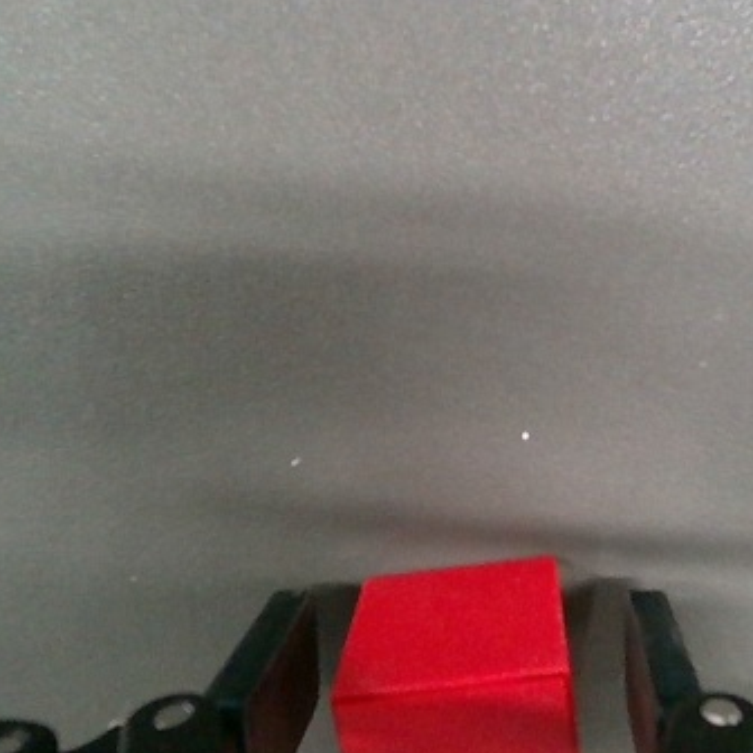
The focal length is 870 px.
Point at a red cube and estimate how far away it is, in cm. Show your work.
Location: (460, 742)
Opposite edges: (338, 737), (576, 709)
Apparent size = sqrt((576 - 338)**2 + (737 - 709)**2) = 240 px
True size ~ 3.4 cm
Depth = focal length * true size / apparent size = 870 * 3.4 / 240 = 12.3 cm
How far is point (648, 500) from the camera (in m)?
0.157
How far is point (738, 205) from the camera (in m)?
0.147
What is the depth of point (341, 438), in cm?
15.2
